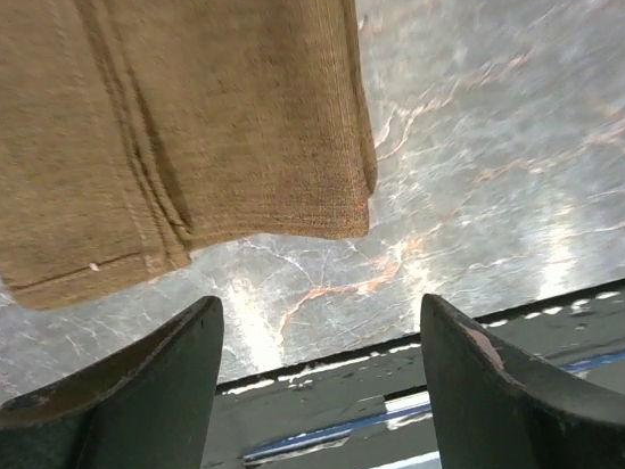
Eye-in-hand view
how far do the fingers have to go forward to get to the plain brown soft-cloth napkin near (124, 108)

6.6 centimeters

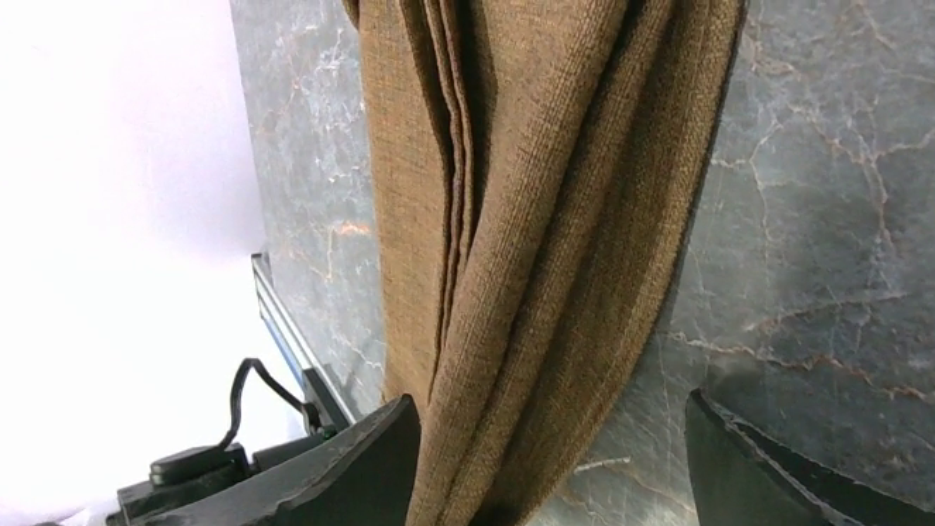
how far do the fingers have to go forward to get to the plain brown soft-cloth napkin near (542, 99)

4.6 centimeters

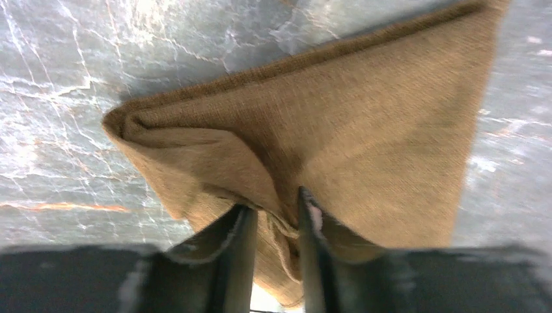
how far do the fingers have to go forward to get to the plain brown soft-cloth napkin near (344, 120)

1.8 centimeters

